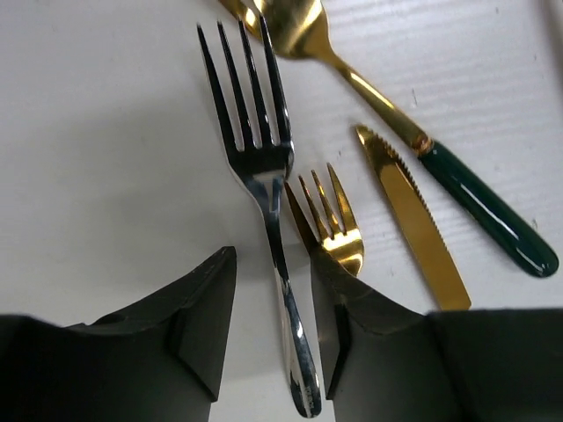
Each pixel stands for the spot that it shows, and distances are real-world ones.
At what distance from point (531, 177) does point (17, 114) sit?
0.203 meters

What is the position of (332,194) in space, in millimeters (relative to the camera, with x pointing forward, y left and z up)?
(141, -20, 9)

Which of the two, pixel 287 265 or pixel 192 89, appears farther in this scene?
pixel 287 265

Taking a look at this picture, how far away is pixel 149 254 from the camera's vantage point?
150 mm

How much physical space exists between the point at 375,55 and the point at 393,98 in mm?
17

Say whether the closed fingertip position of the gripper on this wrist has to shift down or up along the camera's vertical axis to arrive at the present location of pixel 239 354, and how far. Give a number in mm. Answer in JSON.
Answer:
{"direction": "down", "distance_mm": 54}

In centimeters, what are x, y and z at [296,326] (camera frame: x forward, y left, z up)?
(16.1, -0.6, -5.2)

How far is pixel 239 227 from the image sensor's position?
146 millimetres

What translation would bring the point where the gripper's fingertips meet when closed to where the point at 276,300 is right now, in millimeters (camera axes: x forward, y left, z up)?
(11, -2, -23)

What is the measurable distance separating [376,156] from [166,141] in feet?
0.268

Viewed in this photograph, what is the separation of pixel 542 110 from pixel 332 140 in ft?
0.266

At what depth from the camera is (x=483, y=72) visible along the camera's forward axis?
0.410ft

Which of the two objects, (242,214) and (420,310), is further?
(420,310)

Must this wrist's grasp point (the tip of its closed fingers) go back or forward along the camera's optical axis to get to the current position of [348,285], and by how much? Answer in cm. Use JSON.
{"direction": "back", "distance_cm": 5.3}

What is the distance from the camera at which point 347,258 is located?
15.1 cm

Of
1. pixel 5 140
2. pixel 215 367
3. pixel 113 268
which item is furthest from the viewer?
pixel 113 268

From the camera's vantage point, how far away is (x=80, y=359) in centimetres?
4.3

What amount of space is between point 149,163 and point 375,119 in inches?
3.50

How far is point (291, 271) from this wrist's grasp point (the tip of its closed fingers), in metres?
0.014

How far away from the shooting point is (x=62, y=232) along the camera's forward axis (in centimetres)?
14.5

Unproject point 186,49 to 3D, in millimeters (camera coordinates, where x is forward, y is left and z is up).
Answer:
(120, 34, 58)

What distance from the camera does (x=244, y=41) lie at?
118mm

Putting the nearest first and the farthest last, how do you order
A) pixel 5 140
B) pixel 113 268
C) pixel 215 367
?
pixel 215 367, pixel 5 140, pixel 113 268

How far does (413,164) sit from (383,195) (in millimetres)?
17

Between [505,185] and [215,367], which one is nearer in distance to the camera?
[215,367]

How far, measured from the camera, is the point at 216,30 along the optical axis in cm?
11.8

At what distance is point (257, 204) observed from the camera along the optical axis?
0.142 m
